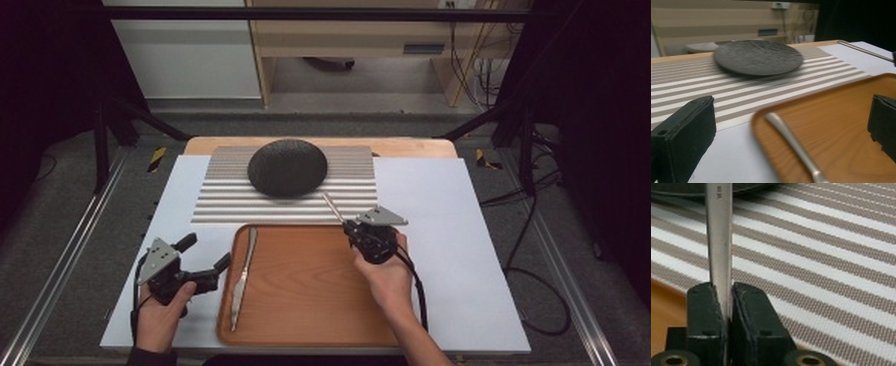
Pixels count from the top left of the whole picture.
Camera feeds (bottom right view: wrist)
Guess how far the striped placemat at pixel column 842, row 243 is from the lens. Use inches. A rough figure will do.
10 inches
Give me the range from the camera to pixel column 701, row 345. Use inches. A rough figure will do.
3 inches
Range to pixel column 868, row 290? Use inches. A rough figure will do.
9 inches
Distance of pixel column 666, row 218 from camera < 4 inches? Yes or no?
no
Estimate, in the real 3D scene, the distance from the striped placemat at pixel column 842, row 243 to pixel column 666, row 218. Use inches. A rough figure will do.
5 inches
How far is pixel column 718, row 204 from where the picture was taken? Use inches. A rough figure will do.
5 inches
